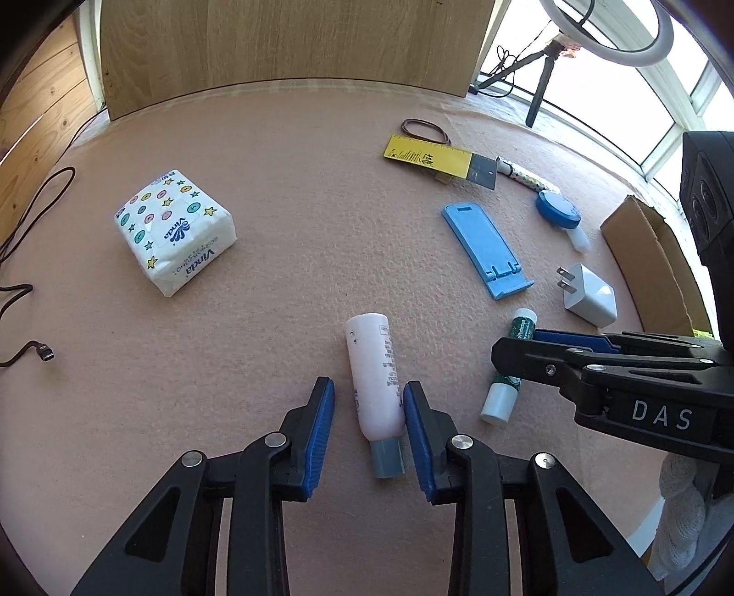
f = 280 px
In the depth comparison of the pink bottle at pixel [374, 378] and the felt mat at pixel [285, 193], the closer one is the pink bottle.
Depth comparison of the spot at [382, 484] and the spot at [215, 187]: the farther is the spot at [215, 187].
Comparing the spot at [186, 284] with the spot at [488, 328], the object at greater depth is the spot at [488, 328].
Relative to the camera, the spot at [380, 325] sits at a depth of 4.8 inches.
Measured from the camera, the spot at [386, 352] is 4.7 inches away.
The z-distance from the camera to the spot at [434, 471] is 2.7 inches.
